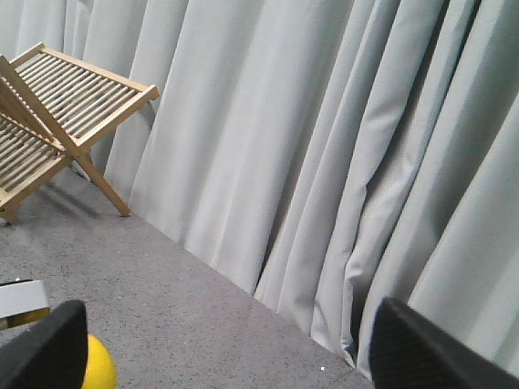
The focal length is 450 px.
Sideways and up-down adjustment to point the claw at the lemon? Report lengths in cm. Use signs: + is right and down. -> [-11.5, +20.6]
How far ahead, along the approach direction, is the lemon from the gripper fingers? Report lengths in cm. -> 21.1
